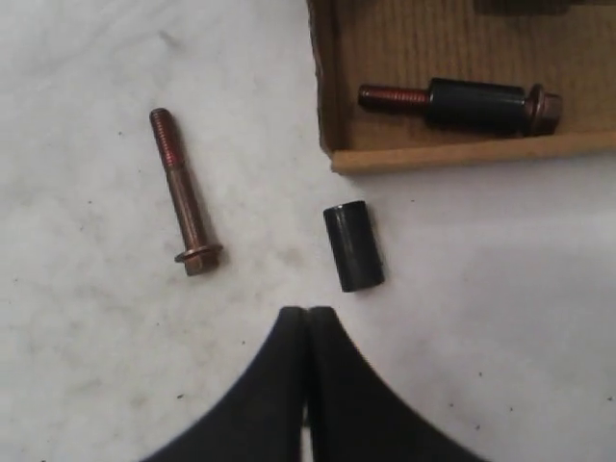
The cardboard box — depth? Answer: Approx. 15.4 centimetres.
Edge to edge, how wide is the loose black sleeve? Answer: Approx. 1.7 centimetres.
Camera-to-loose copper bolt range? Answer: Approx. 19.8 centimetres.
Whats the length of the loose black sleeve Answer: Approx. 3.4 centimetres.
